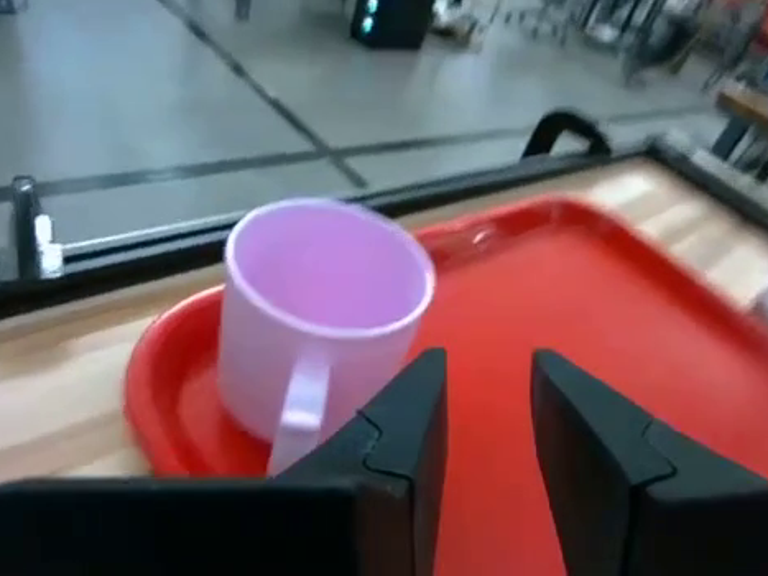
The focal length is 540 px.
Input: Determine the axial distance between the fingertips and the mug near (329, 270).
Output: approximately 16.2 centimetres
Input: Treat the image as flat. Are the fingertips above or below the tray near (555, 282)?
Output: below
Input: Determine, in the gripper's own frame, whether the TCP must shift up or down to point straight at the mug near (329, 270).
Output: down
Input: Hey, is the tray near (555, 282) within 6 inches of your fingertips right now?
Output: no
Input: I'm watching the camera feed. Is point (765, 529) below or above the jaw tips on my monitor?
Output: below
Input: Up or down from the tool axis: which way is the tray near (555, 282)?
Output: down
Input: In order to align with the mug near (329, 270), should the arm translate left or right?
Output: left
